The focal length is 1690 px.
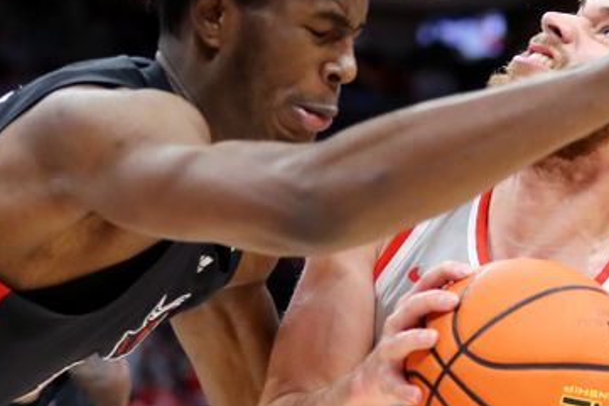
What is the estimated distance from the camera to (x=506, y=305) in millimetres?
2798

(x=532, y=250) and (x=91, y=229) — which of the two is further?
(x=532, y=250)

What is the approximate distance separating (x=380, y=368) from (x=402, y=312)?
10 cm

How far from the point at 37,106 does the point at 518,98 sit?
0.77 meters

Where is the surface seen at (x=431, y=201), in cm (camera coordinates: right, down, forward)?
(18, 0, 233)

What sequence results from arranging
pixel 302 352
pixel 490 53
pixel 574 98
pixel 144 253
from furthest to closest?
pixel 490 53 > pixel 302 352 > pixel 144 253 > pixel 574 98

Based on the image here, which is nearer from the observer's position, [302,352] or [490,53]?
[302,352]

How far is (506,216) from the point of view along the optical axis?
3457 millimetres

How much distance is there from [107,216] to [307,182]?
1.09ft

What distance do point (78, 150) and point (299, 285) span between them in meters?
0.96

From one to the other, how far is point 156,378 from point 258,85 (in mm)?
10513

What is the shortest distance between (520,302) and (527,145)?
1.80 ft

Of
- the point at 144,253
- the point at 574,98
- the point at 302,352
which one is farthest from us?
the point at 302,352

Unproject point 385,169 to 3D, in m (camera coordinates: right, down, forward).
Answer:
(0.11, -0.05, 2.32)

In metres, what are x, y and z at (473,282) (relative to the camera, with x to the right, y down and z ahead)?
(0.29, 0.14, 2.88)

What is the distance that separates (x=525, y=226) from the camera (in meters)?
3.42

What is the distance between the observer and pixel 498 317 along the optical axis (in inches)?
110

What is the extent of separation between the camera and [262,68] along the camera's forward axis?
9.16 ft

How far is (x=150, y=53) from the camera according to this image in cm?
1915

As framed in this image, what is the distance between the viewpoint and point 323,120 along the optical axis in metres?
2.82

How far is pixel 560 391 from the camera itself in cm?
272

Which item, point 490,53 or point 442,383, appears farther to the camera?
point 490,53

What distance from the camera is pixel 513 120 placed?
7.59 ft
